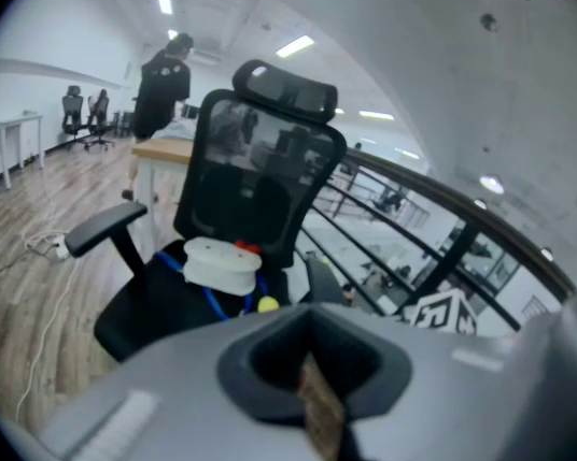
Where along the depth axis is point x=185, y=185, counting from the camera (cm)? 49.6
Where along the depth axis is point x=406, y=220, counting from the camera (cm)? 451.3
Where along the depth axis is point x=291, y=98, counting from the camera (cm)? 45.2
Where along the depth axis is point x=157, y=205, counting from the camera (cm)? 140.6
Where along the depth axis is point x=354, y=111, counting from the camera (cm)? 440.2
